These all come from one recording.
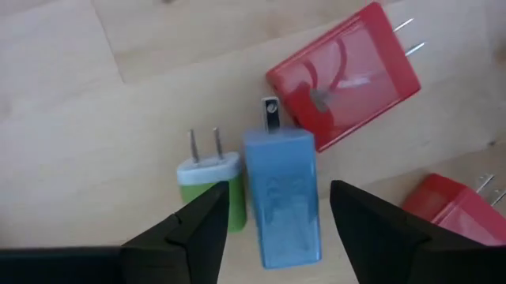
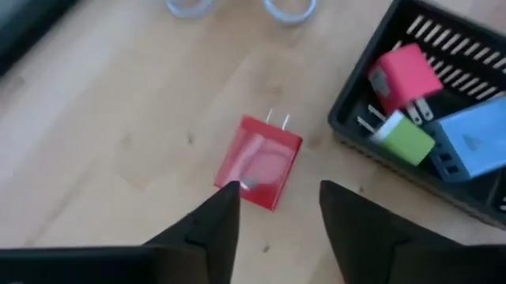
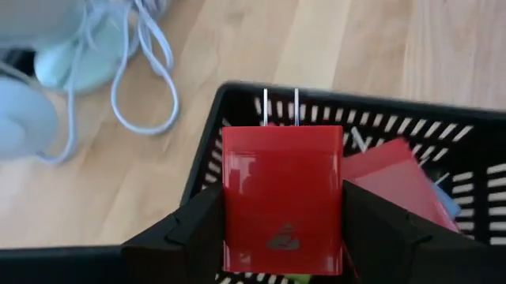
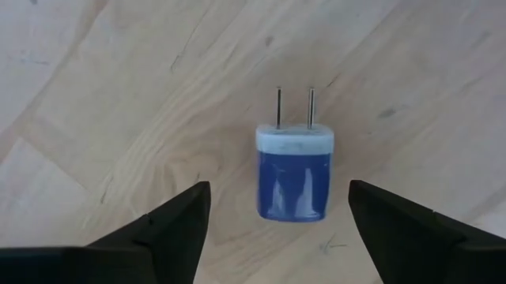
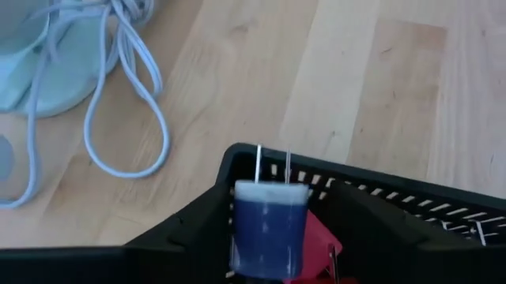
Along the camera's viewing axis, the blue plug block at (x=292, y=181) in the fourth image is 3.9 in out.
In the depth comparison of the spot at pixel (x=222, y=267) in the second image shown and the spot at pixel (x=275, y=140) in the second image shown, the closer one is the spot at pixel (x=222, y=267) in the second image shown.
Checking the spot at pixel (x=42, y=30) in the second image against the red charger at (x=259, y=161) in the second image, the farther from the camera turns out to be the spot at pixel (x=42, y=30) in the second image.
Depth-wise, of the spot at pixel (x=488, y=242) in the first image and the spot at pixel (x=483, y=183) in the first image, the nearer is the spot at pixel (x=488, y=242) in the first image.
